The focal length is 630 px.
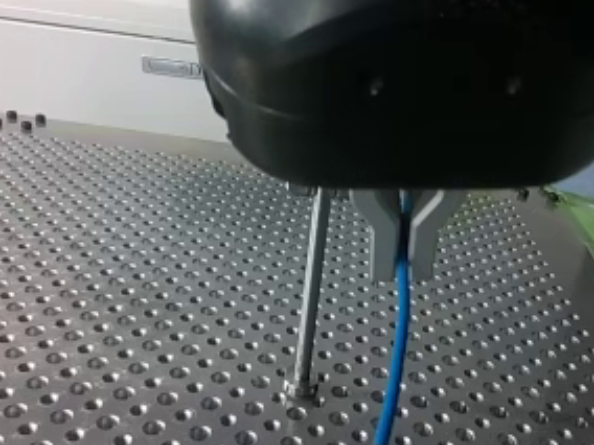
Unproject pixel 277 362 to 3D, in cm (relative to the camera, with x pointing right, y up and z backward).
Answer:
(-1.0, -7.3, -33.1)

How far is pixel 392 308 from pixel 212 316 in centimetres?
11.3

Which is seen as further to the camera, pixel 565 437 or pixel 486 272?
pixel 486 272

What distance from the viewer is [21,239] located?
43.5 centimetres

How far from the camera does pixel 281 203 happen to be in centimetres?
54.2

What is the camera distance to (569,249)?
509 millimetres

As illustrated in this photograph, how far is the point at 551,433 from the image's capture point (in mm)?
295

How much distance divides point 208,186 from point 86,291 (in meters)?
0.196

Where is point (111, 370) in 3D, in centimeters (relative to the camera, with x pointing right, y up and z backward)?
(-8.9, -7.2, -31.5)

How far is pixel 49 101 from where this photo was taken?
1.166 m

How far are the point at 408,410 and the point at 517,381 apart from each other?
72 mm

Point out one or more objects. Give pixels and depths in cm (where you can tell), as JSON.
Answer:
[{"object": "upright post", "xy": [310, 278], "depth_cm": 28.5}, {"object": "blue cable", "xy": [396, 375]}]

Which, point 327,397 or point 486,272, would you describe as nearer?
point 327,397

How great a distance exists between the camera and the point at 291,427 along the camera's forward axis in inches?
11.26

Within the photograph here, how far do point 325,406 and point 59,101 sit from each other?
1007mm

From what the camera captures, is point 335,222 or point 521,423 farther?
point 335,222

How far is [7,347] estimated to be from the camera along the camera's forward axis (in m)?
0.326

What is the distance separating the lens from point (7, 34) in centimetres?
112.9
